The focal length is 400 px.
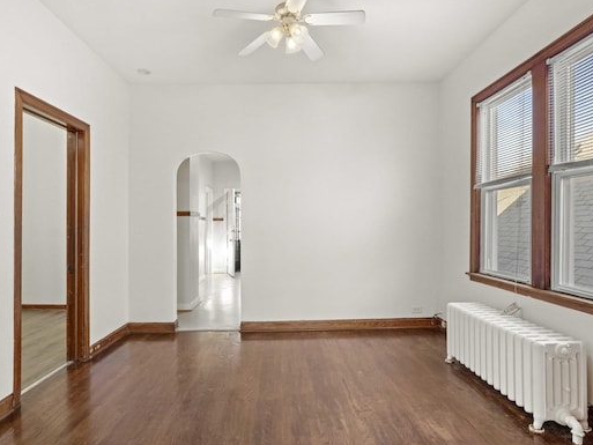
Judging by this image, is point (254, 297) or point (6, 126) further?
point (254, 297)

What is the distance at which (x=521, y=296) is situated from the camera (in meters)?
3.08

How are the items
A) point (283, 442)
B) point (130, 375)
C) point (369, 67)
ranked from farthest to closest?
point (369, 67) > point (130, 375) > point (283, 442)

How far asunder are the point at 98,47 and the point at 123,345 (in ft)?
9.37

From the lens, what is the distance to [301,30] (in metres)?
2.81

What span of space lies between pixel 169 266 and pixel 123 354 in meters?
1.10

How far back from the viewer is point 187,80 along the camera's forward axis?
4.40m

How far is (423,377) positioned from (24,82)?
361cm

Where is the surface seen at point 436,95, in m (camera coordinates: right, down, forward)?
(1.60, -1.46, 4.70)

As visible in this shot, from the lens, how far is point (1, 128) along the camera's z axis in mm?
2454

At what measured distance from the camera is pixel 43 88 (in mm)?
2911

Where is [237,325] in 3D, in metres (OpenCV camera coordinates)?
(-0.70, 1.22, 4.76)

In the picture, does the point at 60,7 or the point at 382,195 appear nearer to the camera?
the point at 60,7

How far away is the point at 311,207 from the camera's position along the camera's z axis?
461 cm

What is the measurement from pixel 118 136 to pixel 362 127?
8.80 feet

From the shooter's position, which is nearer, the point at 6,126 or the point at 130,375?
the point at 6,126

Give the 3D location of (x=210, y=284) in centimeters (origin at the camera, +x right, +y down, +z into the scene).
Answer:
(-171, 124, 801)

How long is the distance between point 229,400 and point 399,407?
3.70 ft

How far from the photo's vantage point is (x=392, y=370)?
11.0 ft

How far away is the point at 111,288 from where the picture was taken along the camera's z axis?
13.4 ft

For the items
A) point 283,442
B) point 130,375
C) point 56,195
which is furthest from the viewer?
point 56,195

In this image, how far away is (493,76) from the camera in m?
3.55

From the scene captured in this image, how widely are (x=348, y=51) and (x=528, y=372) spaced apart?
9.64ft
